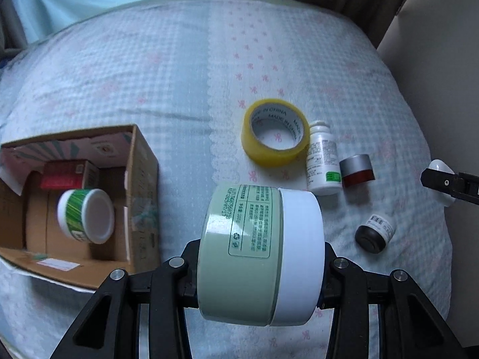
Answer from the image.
Question: In a depth visualization where nearer surfaces are drawn brighter, which would appear darker, the yellow tape roll or the white lid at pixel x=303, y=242?
Answer: the yellow tape roll

Question: Would a student be correct in claiming the camera is closer to the yellow tape roll than to the white lid?
Answer: no

